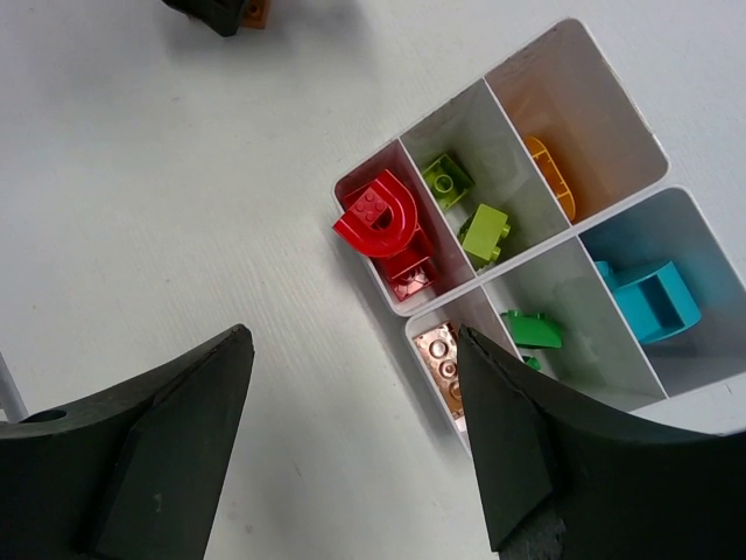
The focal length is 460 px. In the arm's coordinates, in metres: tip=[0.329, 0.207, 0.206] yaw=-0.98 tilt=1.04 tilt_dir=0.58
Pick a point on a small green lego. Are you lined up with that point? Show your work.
Small green lego: at (447, 180)
Spot straight below the gripper: (359, 348)
Gap right in the picture: about 0.062 m
Gap up in the picture: about 0.119 m
Picture right, in the arm's axes = (cos(yaw), sin(yaw)) = (cos(-0.98), sin(-0.98)) = (0.557, -0.830)
Picture up, in the arm's axes = (-sin(yaw), cos(yaw)) = (0.830, 0.557)
Move = gap right * picture right + gap up * picture up = 0.062 * (0.557, -0.830) + 0.119 * (0.830, 0.557) = (0.133, 0.015) m
Goal = tip + move = (0.329, 0.207) + (0.133, 0.015) = (0.462, 0.222) m
Length of the move = sqrt(0.133^2 + 0.015^2) = 0.134 m
Lined up (within 0.02 m)? 0.134 >= 0.02, so no
